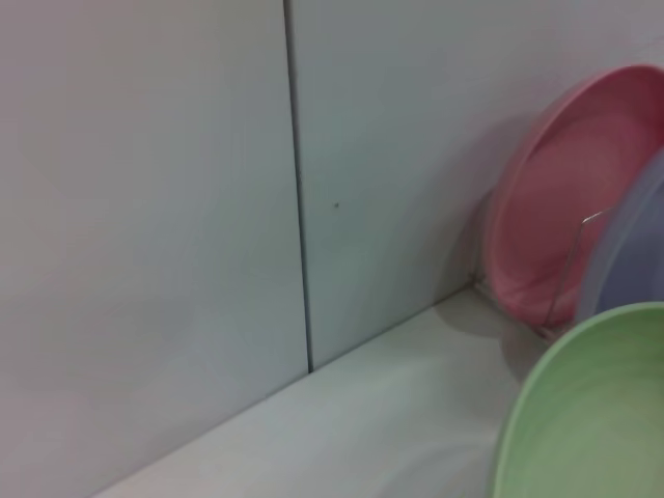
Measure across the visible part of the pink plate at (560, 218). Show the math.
Real size ≈ 18.6 cm
Opposite edges: (504, 309), (634, 65)
Apparent size = sqrt((634 - 504)^2 + (309 - 65)^2) = 276 px
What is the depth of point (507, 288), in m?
0.475
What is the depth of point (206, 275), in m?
0.375
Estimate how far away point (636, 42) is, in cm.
53.4
